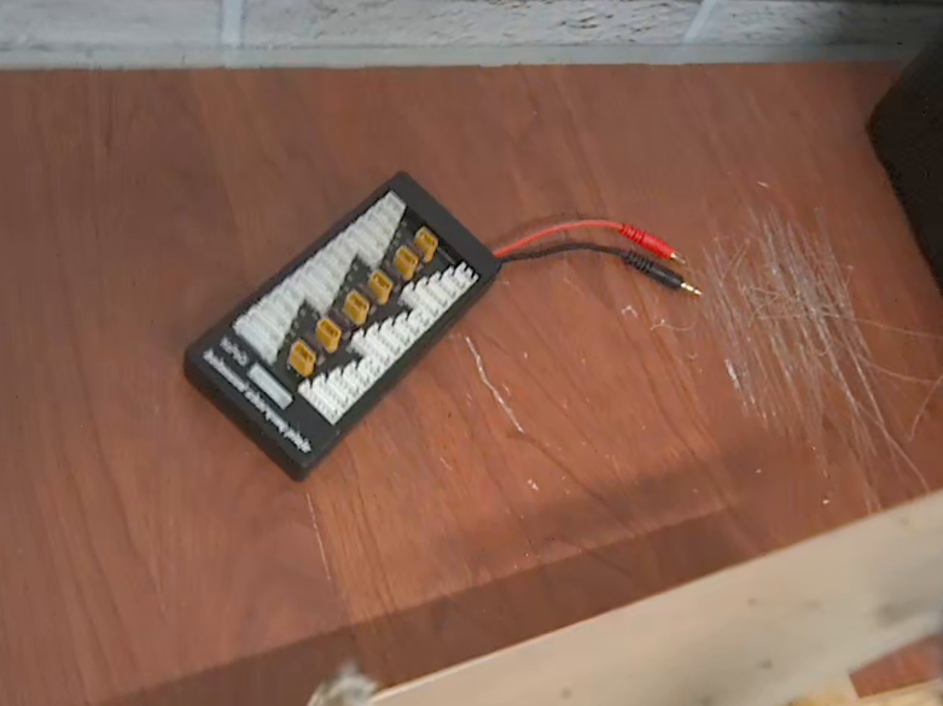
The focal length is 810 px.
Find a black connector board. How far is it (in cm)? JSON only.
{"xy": [310, 353], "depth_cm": 35.0}
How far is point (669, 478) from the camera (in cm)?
41.1
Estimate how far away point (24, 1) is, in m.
0.382
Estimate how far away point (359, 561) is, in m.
0.344
